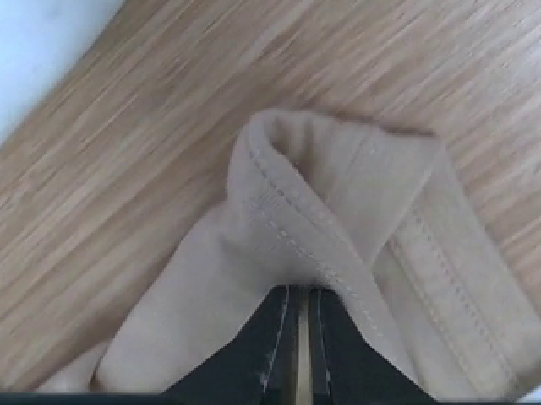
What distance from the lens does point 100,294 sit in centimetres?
18.2

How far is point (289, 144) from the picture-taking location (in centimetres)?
15.7

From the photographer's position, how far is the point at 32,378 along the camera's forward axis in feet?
0.633

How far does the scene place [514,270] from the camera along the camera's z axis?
16.3 cm

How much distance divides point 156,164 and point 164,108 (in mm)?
14

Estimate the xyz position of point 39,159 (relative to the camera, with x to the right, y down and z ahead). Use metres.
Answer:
(-0.059, -0.011, 0.173)

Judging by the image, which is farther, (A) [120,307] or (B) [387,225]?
(A) [120,307]

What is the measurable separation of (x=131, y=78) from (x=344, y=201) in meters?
0.059

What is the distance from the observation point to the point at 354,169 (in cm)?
15.7

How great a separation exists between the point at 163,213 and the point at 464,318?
8.2 centimetres

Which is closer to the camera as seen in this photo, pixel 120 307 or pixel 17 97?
pixel 17 97

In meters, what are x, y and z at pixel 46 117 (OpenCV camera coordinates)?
(-0.056, -0.021, 0.169)

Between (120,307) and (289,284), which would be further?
(120,307)

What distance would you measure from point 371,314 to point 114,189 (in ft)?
0.237

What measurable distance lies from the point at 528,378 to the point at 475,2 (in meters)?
0.098

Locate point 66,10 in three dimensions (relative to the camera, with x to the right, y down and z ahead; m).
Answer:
(-0.045, -0.042, 0.150)

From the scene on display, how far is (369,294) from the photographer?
155 millimetres

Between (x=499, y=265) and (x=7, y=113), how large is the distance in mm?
126

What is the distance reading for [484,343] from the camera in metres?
0.170

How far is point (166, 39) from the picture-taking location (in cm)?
15.9

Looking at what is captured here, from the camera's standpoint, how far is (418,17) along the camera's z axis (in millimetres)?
149
